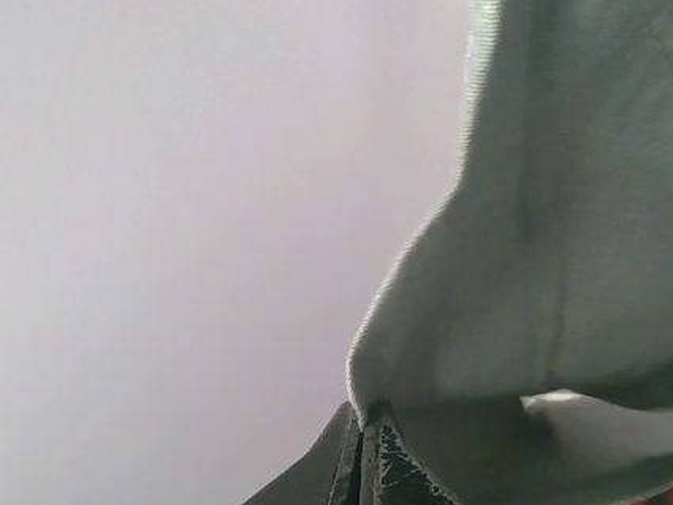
What is the Euclidean distance between pixel x=64, y=288 and pixel x=27, y=489? I need it in metres.
Answer:
Approx. 0.205 metres.
How far does the camera sit from pixel x=64, y=288? I need it in metres.
Answer:
Approx. 0.595 metres.
Work out how far pixel x=325, y=244 is from the camera's viewpoint. I need it in metres.
Answer:
Approx. 0.702 metres.
Please report the distance between the lens and pixel x=298, y=475. I need it in metres.
Answer:
Approx. 0.094 metres.
From the camera's viewpoint, is pixel x=27, y=489 closer in than pixel x=377, y=255? Reply YES or NO.
Answer:
YES.
